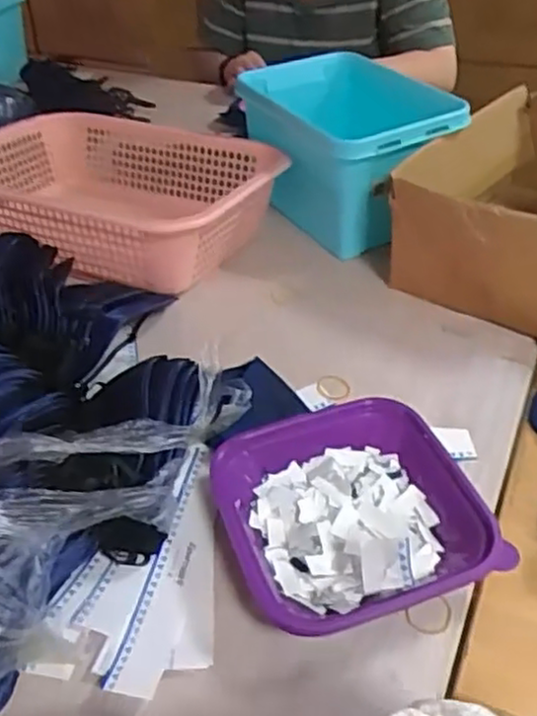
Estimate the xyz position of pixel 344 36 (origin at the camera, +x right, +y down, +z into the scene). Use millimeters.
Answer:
(146, -622, 1404)

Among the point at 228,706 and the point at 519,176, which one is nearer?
the point at 228,706

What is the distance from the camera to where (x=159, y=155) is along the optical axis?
1.00 m

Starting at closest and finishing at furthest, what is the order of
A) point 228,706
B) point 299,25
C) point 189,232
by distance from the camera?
point 228,706
point 189,232
point 299,25

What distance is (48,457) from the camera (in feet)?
1.65

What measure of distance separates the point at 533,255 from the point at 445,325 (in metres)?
0.12

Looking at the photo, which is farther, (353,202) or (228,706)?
(353,202)

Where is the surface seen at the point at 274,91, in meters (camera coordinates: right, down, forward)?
(0.009, -0.369, 1.005)

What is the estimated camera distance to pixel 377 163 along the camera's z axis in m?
0.81

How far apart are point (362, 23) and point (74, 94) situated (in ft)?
1.82

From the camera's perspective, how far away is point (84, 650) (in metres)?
0.49

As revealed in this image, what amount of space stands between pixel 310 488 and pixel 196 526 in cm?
9.6

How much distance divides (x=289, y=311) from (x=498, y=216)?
0.776ft

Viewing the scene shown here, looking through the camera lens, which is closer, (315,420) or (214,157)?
(315,420)

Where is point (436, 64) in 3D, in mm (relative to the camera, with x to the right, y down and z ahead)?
(317, -553, 1373)

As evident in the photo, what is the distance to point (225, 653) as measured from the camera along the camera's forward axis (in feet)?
1.63

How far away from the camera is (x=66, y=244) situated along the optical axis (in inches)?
31.39

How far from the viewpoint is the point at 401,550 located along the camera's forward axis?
484 mm

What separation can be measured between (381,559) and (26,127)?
808 mm

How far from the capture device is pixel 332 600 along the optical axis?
51.3 cm

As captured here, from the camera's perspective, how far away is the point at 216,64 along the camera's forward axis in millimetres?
1411

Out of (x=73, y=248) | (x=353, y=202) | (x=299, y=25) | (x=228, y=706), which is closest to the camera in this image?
(x=228, y=706)

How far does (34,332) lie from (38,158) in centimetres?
45.8
